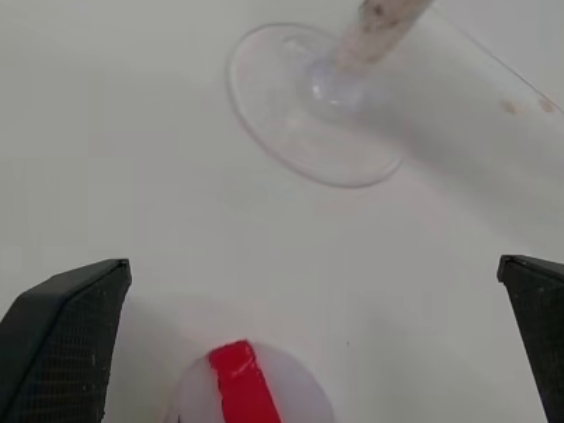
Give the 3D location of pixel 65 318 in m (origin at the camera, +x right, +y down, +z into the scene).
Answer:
(-0.028, 0.014, 0.072)

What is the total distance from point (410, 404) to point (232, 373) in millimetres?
46

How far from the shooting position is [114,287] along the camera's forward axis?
0.302ft

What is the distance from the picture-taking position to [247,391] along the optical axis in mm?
114

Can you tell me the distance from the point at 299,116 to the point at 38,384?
150 millimetres

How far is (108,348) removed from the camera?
0.289 feet

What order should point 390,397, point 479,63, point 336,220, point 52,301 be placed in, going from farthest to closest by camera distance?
point 479,63 > point 336,220 > point 390,397 > point 52,301

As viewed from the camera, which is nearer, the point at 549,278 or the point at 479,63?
the point at 549,278

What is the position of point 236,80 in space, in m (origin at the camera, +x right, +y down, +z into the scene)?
(-0.016, -0.045, 0.194)

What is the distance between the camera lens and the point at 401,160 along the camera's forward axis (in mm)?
210

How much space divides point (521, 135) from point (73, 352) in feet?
0.770

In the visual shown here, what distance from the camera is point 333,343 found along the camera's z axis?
141 mm

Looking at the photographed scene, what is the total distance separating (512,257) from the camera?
0.100 m

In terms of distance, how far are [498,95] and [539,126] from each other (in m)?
0.025

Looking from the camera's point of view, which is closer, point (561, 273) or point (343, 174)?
point (561, 273)

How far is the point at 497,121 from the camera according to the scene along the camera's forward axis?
0.253 meters

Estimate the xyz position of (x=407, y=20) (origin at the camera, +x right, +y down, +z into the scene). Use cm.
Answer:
(4.3, -6.5, 19.2)

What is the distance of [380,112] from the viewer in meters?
0.218

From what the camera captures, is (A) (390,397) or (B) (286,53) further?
(B) (286,53)

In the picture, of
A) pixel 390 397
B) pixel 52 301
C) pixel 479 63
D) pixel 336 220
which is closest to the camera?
pixel 52 301

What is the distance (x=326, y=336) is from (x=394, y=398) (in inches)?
0.88

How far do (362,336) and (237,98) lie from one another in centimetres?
9.1

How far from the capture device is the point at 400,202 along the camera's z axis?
0.648ft
